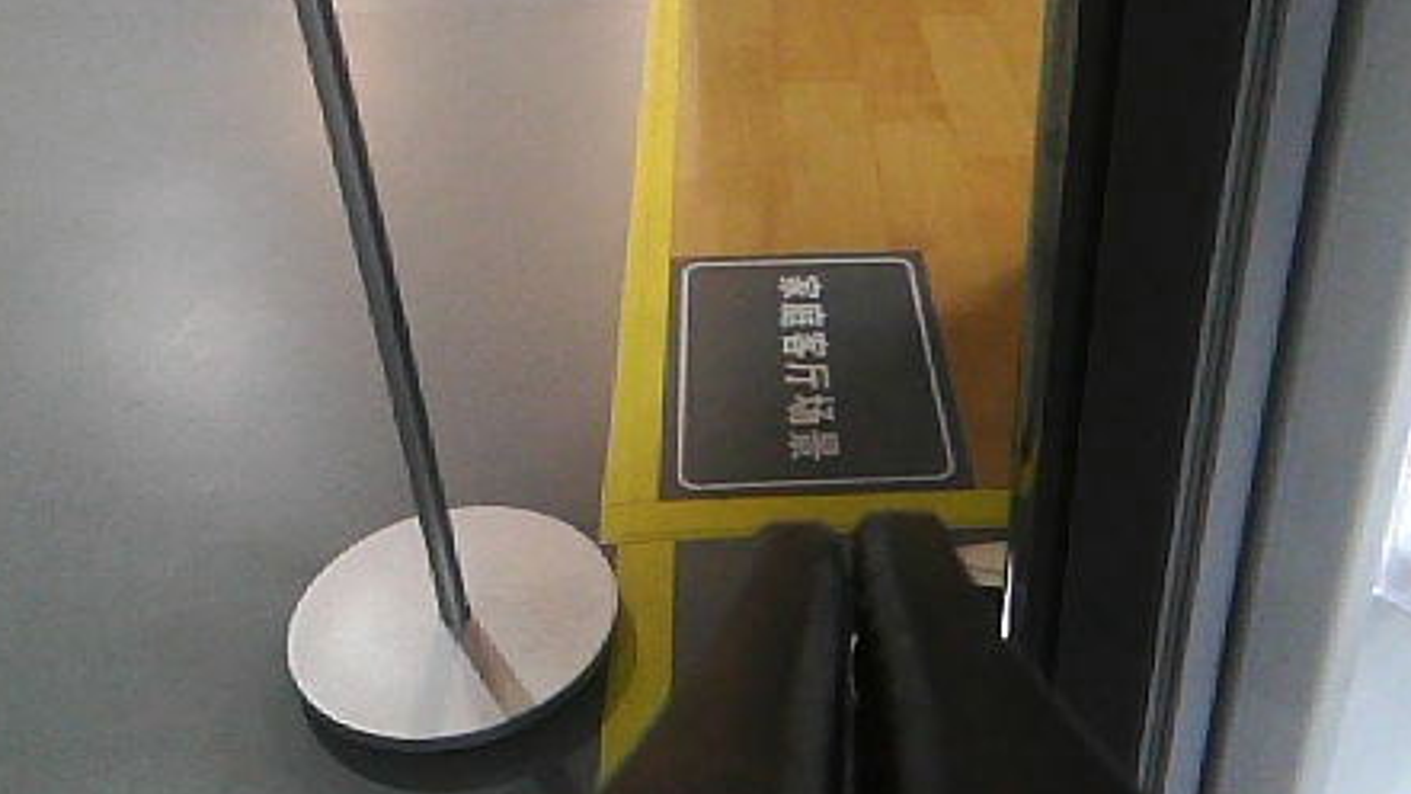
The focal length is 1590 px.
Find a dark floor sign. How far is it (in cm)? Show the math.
Location: (811, 382)
Endpoints: (673, 377), (945, 368)
Span in pixels = sqrt((945 - 673)^2 + (377 - 368)^2) = 272 px
Physical span ≈ 30.1 cm
Distance from the camera = focal length * physical span / span in pixels = 1590 * 30.1 / 272 = 176.0 cm
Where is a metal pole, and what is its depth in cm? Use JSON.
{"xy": [337, 104], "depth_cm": 110.5}
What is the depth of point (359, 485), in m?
1.598
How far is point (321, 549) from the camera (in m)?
1.515
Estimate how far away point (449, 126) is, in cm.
229.9
